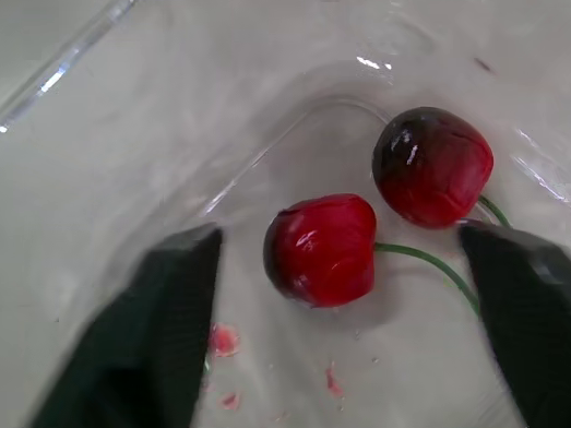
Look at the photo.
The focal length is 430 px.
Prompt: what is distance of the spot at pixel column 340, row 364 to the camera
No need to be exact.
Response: Approximately 12 cm.

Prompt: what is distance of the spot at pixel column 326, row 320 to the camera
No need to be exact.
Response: Approximately 13 cm.

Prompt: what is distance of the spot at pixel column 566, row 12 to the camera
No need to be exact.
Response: Approximately 12 cm.

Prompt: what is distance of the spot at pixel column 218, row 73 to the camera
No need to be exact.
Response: Approximately 14 cm.

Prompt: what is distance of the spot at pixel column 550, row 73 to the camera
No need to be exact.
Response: Approximately 12 cm.

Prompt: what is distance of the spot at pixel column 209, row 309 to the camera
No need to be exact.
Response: Approximately 10 cm.

